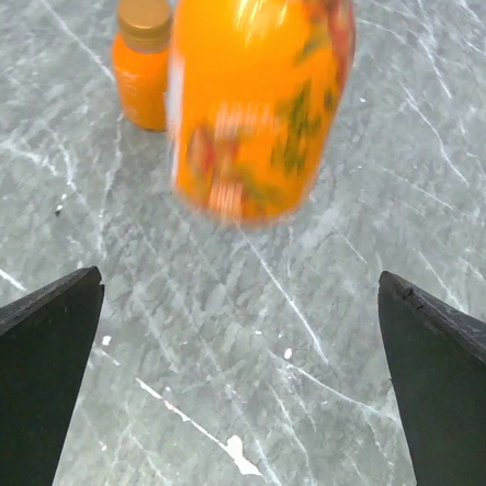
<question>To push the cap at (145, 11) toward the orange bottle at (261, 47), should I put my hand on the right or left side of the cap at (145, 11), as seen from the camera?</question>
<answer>Left</answer>
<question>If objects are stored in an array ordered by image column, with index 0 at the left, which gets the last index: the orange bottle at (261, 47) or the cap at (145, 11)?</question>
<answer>The orange bottle</answer>
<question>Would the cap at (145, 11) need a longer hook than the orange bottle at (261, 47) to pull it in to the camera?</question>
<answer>Yes</answer>
